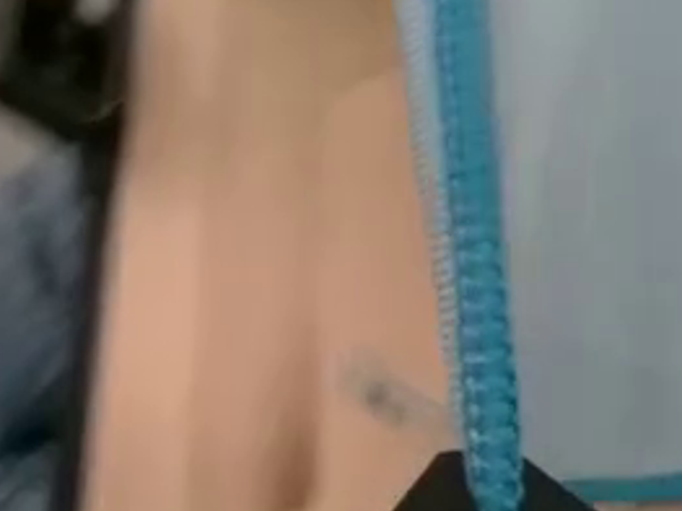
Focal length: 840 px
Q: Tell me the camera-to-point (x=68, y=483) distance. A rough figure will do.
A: 11 in
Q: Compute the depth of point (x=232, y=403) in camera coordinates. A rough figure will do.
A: 10 in
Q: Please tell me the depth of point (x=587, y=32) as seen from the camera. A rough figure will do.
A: 9 in
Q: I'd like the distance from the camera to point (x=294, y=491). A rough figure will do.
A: 9 in
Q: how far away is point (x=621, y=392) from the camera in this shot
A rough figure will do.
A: 7 in
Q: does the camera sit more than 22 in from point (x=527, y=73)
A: no
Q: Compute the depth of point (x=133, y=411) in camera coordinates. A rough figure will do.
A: 11 in
